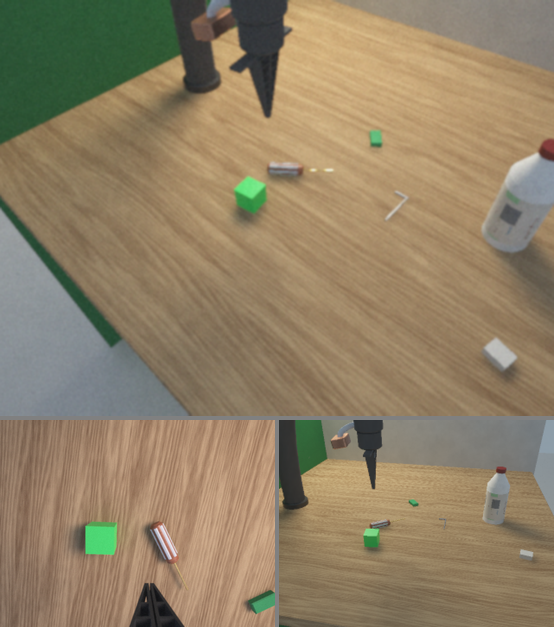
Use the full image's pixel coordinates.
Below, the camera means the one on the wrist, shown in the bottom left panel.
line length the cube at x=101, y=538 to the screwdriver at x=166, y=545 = 9.5 cm
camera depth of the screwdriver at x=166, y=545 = 26.2 cm
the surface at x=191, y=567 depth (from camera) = 29.0 cm
